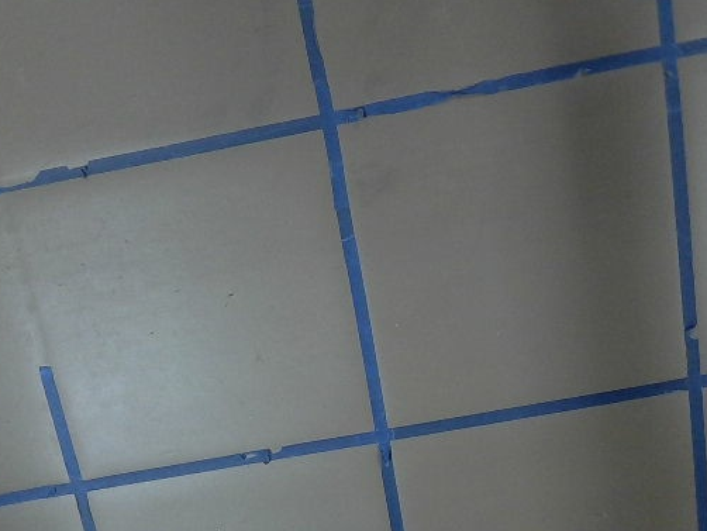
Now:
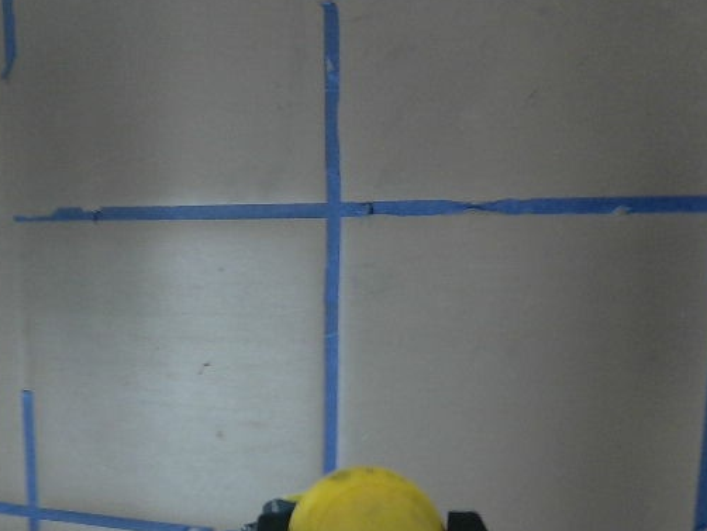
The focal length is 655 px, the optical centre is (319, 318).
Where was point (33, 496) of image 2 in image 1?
[75, 471]
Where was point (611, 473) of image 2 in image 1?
[611, 303]
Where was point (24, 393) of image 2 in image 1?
[43, 370]
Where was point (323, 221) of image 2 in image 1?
[320, 133]
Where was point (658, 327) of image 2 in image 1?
[627, 168]
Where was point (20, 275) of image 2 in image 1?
[11, 249]
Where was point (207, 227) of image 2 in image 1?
[206, 160]
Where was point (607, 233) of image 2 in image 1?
[574, 94]
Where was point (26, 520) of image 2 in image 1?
[73, 497]
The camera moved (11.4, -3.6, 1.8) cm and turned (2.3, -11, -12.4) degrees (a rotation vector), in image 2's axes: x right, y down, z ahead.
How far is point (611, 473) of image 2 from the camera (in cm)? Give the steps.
Same point in image 1: (611, 303)
Lens distortion: small
With the camera's turn undone = (611, 303) rotated by (-2.3, 11, 12.4) degrees = (771, 414)
Disparity in x = 771 - 611 = 160 px
Pixels from centre = 771 - 319 = 452 px
Depth = (focal length * move right - pixels from centre * move ahead) / disparity = (655 * 11.4 - 452 * 1.8) / 160 = (7467 - 813.6) / 160 = 6653.4 / 160 = 41.6 cm
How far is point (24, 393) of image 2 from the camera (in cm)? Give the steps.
Same point in image 1: (43, 370)
Lens distortion: small
With the camera's turn undone = (43, 370) rotated by (-2.3, 11, 12.4) degrees = (173, 348)
Disparity in x = 173 - 24 = 149 px
Pixels from centre = 173 - 319 = -146 px
Depth = (focal length * move right - pixels from centre * move ahead) / disparity = (655 * 11.4 - (-146) * 1.8) / 149 = (7467 - (-262.8)) / 149 = 7729.8 / 149 = 51.9 cm
